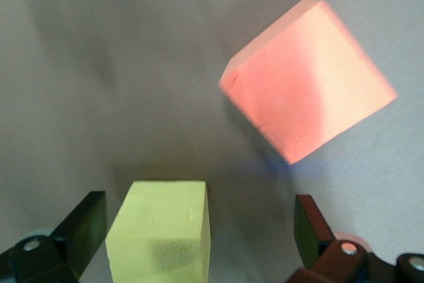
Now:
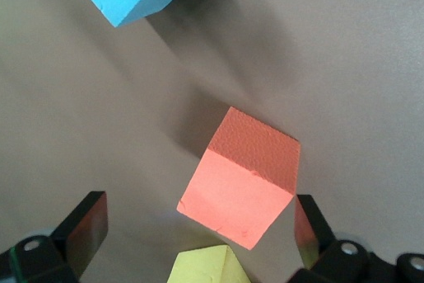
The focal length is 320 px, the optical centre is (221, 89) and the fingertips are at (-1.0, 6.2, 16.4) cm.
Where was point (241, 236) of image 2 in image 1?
[293, 141]
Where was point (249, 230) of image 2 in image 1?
[307, 138]
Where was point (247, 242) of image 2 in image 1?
[293, 152]
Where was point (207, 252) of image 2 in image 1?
[178, 186]
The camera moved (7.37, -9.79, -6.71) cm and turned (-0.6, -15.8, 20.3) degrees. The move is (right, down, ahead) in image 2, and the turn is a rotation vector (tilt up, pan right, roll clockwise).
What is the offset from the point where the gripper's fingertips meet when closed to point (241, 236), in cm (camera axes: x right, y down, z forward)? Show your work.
In image 1: (293, 141)
Lens distortion: small
Corrected for the turn = (293, 141) rotated by (0.6, 15.8, -20.3) degrees = (408, 95)
Shift in x = 408 - 241 = 167 px
Pixels from centre = 408 - 221 = 187 px
Depth = (focal length * move right - pixels from centre * move ahead) / shift = (320 * 7.37 - 187 * (-6.71)) / 167 = (2358.4 - (-1254.77)) / 167 = 3613.17 / 167 = 21.6 cm
Right of the camera = (x - centre x) * depth / focal length = (241 - 221) * 21.6 / 320 = 1.4 cm
Down from the camera = (y - centre y) * depth / focal length = (236 - 89) * 21.6 / 320 = 9.9 cm
From the fingertips = (right, down, depth) - fingertips = (1.4, 9.9, 21.6) - (-1.0, 6.2, 16.4) = (2.4, 3.7, 5.2) cm
Between the fingers? no
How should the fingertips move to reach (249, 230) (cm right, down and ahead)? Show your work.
In image 1: (307, 138)
Lens distortion: small
Corrected for the turn = (307, 138) rotated by (0.6, 15.8, -20.3) degrees = (423, 87)
Shift in x = 423 - 249 = 174 px
Pixels from centre = 423 - 221 = 202 px
Depth = (focal length * move right - pixels from centre * move ahead) / shift = (320 * 7.37 - 202 * (-6.71)) / 174 = (2358.4 - (-1355.42)) / 174 = 3713.82 / 174 = 21.3 cm
Right of the camera = (x - centre x) * depth / focal length = (249 - 221) * 21.3 / 320 = 1.9 cm
Down from the camera = (y - centre y) * depth / focal length = (230 - 89) * 21.3 / 320 = 9.4 cm
From the fingertips = (right, down, depth) - fingertips = (1.9, 9.4, 21.3) - (-1.0, 6.2, 16.4) = (2.9, 3.2, 4.9) cm
Between the fingers? no
